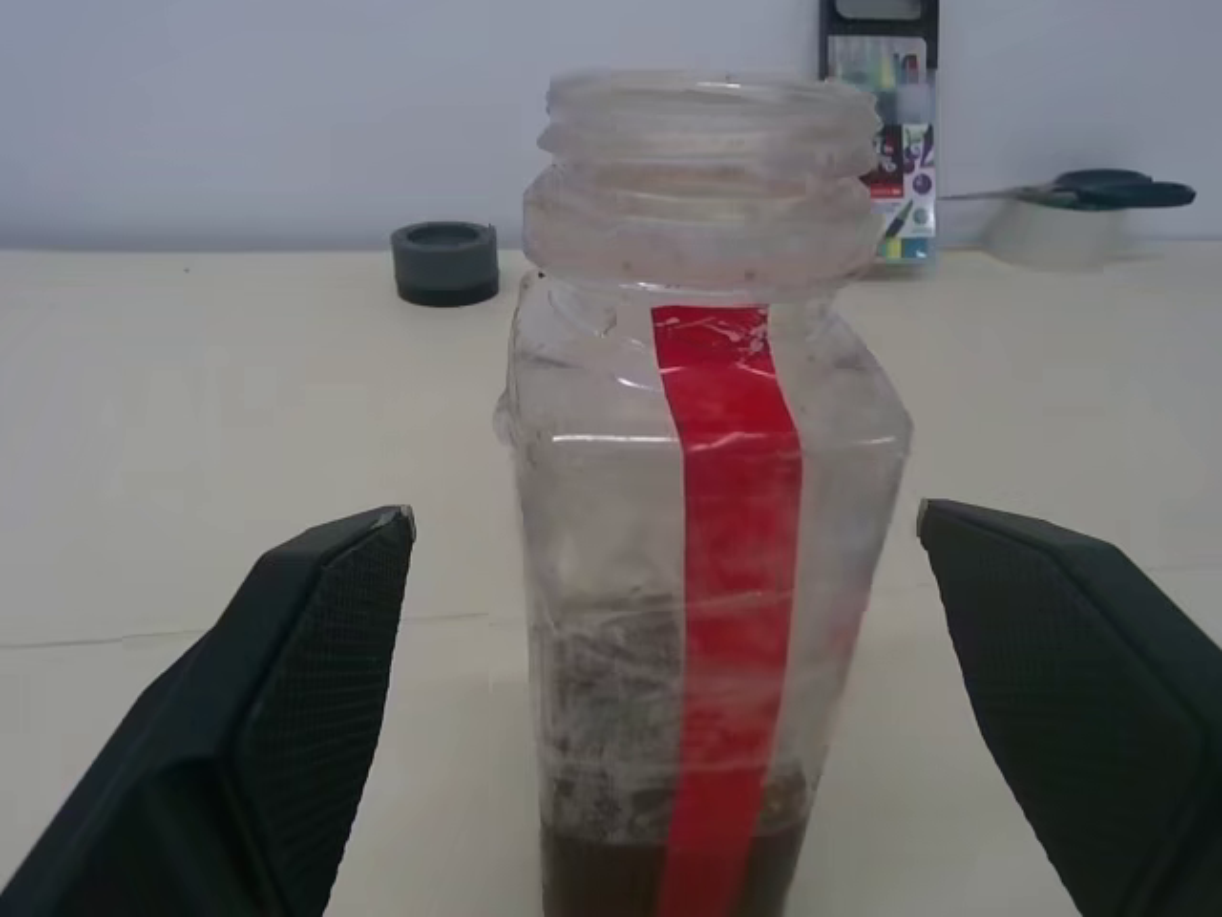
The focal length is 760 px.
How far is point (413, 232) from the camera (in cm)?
47.0
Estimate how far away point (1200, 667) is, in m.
0.061
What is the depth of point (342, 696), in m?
0.075
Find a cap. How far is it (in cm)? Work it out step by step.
Position in the image: (443, 258)
Edges: (394, 264), (497, 264)
Size in the image = 497 - 394 = 103 px
Real size ≈ 6.1 cm
Distance = focal length * real size / size in the image = 760 * 6.1 / 103 = 45.0 cm
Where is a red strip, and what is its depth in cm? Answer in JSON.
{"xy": [739, 444], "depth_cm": 8.4}
